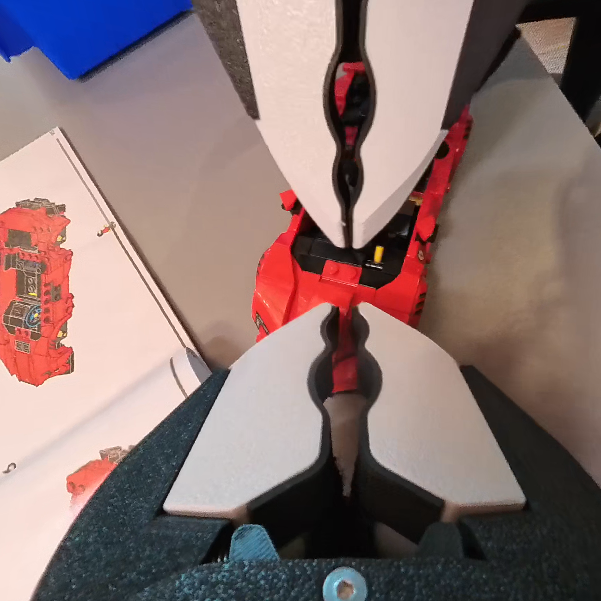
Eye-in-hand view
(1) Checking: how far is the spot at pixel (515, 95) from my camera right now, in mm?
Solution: The spot at pixel (515, 95) has a depth from the camera of 202 millimeters.
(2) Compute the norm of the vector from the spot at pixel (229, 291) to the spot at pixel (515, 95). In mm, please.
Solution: Measured in 3D, the distance from the spot at pixel (229, 291) to the spot at pixel (515, 95) is 187 millimeters.
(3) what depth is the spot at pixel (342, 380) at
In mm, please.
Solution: The distance between the lens and the spot at pixel (342, 380) is 147 millimeters.
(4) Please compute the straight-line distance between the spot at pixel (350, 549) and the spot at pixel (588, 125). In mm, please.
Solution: Between the spot at pixel (350, 549) and the spot at pixel (588, 125), the distance is 1144 millimeters.
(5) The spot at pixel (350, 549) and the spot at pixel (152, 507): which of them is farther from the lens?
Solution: As for the spot at pixel (350, 549) and the spot at pixel (152, 507), the farther away is the spot at pixel (350, 549).
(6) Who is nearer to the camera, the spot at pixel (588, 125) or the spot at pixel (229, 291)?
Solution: Depth-wise, of the spot at pixel (588, 125) and the spot at pixel (229, 291), the nearer is the spot at pixel (229, 291).
